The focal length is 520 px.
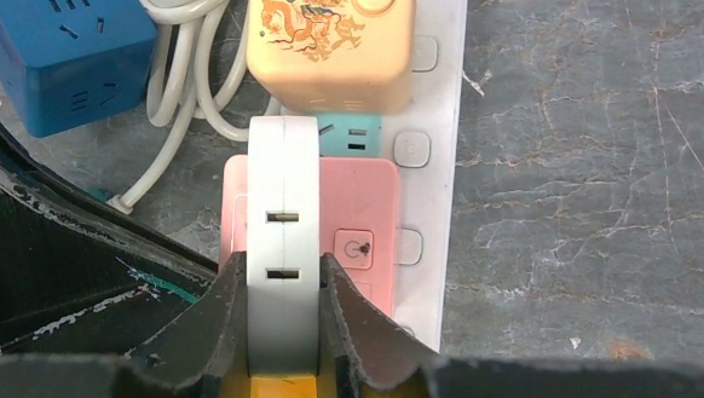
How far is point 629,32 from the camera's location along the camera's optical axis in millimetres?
255

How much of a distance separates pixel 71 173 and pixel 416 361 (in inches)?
10.18

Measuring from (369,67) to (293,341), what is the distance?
9.7cm

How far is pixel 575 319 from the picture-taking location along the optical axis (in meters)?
0.251

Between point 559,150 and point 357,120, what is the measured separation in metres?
0.097

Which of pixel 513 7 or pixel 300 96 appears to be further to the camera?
pixel 513 7

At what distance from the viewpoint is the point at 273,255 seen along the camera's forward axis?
0.388 ft

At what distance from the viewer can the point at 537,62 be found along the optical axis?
257mm

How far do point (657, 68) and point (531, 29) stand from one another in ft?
0.189

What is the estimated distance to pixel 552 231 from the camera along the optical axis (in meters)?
0.254

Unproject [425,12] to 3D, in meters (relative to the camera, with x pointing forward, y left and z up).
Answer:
(0.247, -0.033, 0.086)

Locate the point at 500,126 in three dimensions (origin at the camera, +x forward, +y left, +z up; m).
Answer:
(0.257, -0.069, 0.034)

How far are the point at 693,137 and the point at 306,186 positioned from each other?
20.9 cm

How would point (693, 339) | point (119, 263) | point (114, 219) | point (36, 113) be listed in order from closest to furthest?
1. point (119, 263)
2. point (114, 219)
3. point (36, 113)
4. point (693, 339)

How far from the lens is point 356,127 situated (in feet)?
0.758

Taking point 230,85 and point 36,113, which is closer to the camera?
point 36,113

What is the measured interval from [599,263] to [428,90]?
0.111m

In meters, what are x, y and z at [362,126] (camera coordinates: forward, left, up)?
(0.232, -0.004, 0.032)

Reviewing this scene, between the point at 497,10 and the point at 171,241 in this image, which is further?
the point at 497,10

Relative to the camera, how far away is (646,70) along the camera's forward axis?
0.254m

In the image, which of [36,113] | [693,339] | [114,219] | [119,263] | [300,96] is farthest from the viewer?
[693,339]

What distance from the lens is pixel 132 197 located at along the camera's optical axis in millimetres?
255

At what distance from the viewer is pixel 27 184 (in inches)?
4.67
